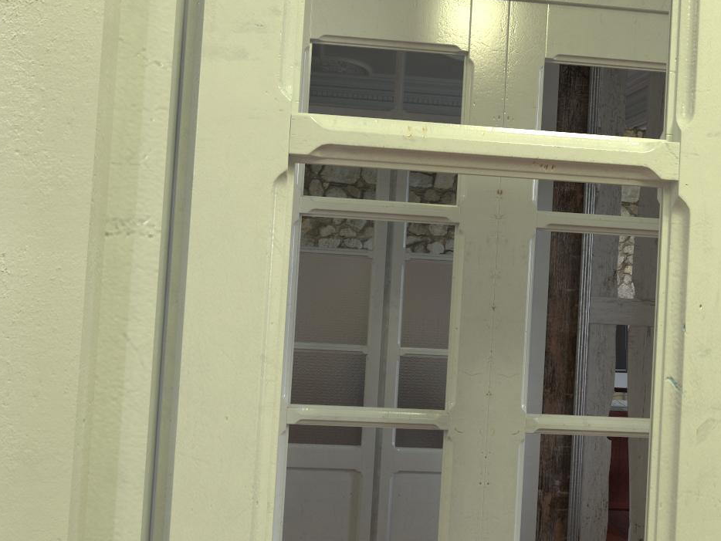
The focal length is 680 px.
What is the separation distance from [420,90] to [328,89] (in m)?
0.40

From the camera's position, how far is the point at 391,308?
2.96 m

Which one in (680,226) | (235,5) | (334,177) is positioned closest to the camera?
(235,5)

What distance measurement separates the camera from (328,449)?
9.70 feet

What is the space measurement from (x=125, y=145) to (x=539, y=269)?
104 inches

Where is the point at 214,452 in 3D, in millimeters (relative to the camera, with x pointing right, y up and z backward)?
(-119, -148, -568)

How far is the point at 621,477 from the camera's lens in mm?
4392

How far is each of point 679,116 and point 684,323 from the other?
18 cm

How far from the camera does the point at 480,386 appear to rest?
57.2 inches

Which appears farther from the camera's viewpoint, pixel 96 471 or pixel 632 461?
pixel 632 461

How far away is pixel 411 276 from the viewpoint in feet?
9.76

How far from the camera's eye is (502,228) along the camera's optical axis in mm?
1447

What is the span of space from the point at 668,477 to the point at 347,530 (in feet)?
8.47

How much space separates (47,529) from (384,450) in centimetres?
254

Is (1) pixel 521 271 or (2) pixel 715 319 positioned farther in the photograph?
(1) pixel 521 271

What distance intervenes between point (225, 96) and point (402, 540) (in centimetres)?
279

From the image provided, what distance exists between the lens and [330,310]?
2.96 m

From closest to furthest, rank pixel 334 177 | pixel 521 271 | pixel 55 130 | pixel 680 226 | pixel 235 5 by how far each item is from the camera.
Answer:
pixel 55 130 < pixel 235 5 < pixel 680 226 < pixel 521 271 < pixel 334 177

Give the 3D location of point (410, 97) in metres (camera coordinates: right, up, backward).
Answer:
(0.22, 0.76, -2.96)

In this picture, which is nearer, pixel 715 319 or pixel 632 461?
pixel 715 319

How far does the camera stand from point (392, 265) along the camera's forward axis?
295 cm

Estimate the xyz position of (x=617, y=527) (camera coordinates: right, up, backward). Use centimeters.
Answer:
(152, -152, -409)

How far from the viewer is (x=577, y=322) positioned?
3.03m
